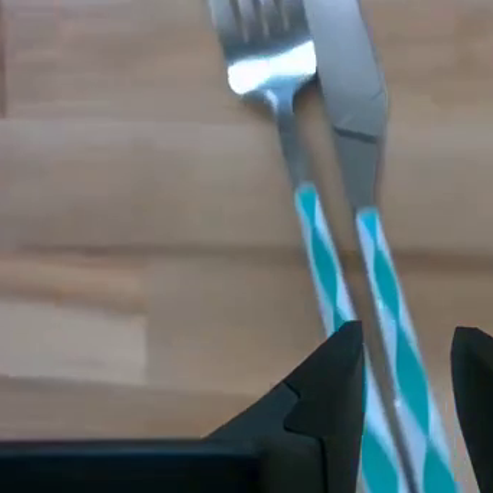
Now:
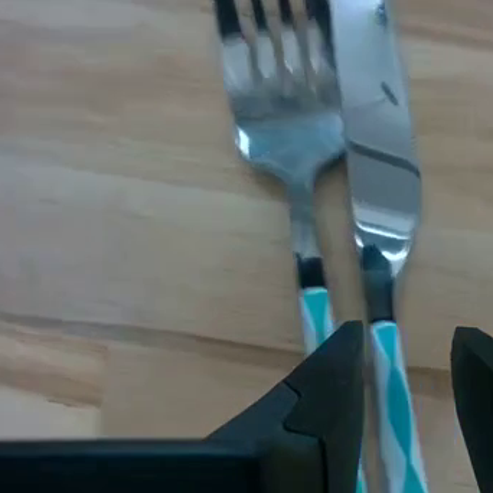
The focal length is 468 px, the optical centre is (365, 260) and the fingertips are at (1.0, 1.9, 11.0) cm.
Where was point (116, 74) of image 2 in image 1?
[128, 34]
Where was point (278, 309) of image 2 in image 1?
[279, 214]
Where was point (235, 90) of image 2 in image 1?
[222, 29]
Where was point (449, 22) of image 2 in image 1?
out of view
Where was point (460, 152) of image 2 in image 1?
[417, 60]
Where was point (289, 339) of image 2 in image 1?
[290, 237]
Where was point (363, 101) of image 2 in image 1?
[328, 30]
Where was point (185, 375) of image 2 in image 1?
[210, 280]
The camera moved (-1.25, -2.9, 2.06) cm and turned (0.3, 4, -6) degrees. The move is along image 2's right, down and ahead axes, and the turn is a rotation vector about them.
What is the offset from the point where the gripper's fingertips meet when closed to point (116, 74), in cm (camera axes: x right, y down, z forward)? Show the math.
Match in image 1: (128, 34)
Lens distortion: small
With the camera's turn undone = (128, 34) rotated by (-0.3, -4, 6) degrees = (112, 3)
Shift in y = 3 - 74 = -71 px
Pixels from centre = 3 - 260 = -257 px
Depth = (focal length * move down - pixels from centre * move ahead) / shift = (468 * (-2.9) - (-257) * 2.06) / (-71) = (-1357.2 - (-529.42)) / (-71) = -827.78 / (-71) = 11.7 cm
Right of the camera = (x - centre x) * depth / focal length = (116 - 365) * 11.7 / 468 = -6.2 cm
Down from the camera = (y - centre y) * depth / focal length = (74 - 260) * 11.7 / 468 = -4.6 cm
From the fingertips = (right, down, depth) - fingertips = (-6.2, -4.6, 11.7) - (1.0, 1.9, 11.0) = (-7.2, -6.5, 0.7) cm
Is that point where the fingertips would close? no
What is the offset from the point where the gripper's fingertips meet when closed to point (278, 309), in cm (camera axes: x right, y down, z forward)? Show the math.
Match in image 1: (279, 214)
Lens distortion: small
With the camera's turn undone = (279, 214) rotated by (-0.3, -4, 6) degrees = (250, 205)
Shift in y = 205 - 309 = -104 px
Pixels from centre = 205 - 260 = -55 px
Depth = (focal length * move down - pixels from centre * move ahead) / shift = (468 * (-2.9) - (-55) * 2.06) / (-104) = (-1357.2 - (-113.3)) / (-104) = -1243.9 / (-104) = 12.0 cm
Right of the camera = (x - centre x) * depth / focal length = (278 - 365) * 12.0 / 468 = -2.2 cm
Down from the camera = (y - centre y) * depth / focal length = (309 - 260) * 12.0 / 468 = 1.3 cm
From the fingertips = (right, down, depth) - fingertips = (-2.2, 1.3, 12.0) - (1.0, 1.9, 11.0) = (-3.2, -0.6, 1.0) cm
Is that point where the fingertips would close? maybe
